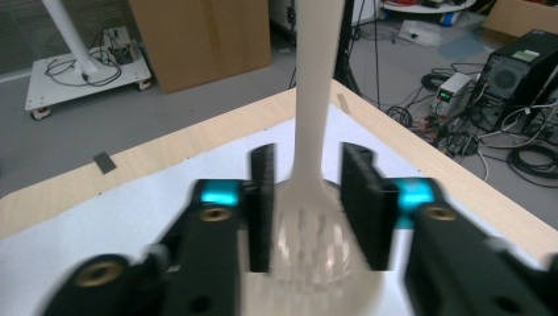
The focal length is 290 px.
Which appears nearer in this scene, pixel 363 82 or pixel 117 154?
pixel 117 154

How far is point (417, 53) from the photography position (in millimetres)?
2026

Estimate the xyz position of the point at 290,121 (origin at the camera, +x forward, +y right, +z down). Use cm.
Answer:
(47.4, 1.9, -5.9)

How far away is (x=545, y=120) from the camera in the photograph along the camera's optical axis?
1253mm

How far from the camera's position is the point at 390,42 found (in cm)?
217.3

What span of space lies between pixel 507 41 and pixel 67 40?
2857 mm

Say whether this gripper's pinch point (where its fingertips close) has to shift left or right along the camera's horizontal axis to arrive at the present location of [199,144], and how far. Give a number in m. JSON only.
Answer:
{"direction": "left", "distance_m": 0.139}

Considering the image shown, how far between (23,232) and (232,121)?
0.319 metres

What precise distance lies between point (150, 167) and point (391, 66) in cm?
187.2

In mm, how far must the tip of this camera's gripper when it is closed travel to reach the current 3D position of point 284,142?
325

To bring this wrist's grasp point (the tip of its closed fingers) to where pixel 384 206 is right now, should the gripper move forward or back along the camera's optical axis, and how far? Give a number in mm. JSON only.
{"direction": "back", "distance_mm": 34}

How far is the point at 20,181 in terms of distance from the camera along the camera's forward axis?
1.304m

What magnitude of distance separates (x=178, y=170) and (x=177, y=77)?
5.008ft

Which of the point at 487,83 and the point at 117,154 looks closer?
the point at 117,154

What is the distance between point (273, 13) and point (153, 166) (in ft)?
7.218

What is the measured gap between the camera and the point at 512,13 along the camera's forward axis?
73.55 inches

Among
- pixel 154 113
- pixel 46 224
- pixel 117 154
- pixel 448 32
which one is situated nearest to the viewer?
pixel 46 224

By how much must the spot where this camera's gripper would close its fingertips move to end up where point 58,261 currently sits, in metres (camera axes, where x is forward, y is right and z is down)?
(0.203, -0.253, 0.109)

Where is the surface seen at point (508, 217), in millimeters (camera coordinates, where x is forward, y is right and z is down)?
(343, 278, 73)

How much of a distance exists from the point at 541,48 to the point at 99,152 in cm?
208.6

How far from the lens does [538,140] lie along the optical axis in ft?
4.318

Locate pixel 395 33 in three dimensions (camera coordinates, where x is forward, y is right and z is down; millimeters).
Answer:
(2282, 935, -994)

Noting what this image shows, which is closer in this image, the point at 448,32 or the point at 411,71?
the point at 411,71

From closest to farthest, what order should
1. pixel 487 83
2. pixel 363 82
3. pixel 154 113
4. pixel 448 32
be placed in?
pixel 487 83, pixel 154 113, pixel 363 82, pixel 448 32

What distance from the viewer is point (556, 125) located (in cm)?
127.2

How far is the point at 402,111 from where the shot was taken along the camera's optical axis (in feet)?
5.058

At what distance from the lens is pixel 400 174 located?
380 millimetres
